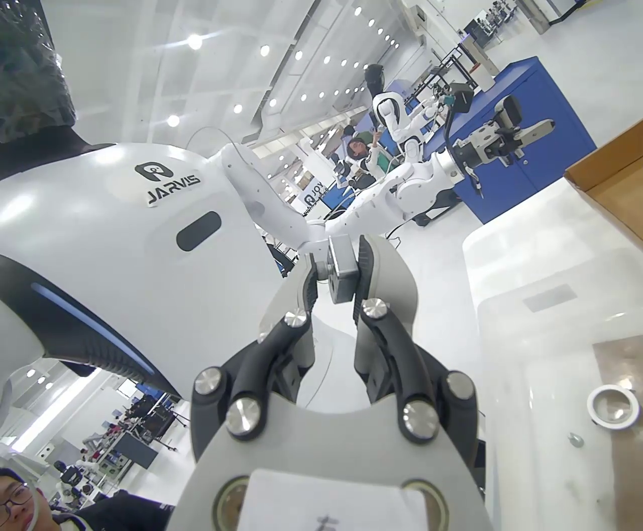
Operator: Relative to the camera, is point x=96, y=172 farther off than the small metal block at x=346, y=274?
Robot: Yes
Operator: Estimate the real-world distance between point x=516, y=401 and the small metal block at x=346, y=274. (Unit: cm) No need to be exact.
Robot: 38 cm
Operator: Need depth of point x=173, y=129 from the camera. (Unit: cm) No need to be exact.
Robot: 405 cm
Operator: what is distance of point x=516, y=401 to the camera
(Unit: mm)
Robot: 327 mm
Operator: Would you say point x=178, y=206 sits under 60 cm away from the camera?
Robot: Yes
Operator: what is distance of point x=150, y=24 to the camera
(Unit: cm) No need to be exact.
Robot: 257 cm
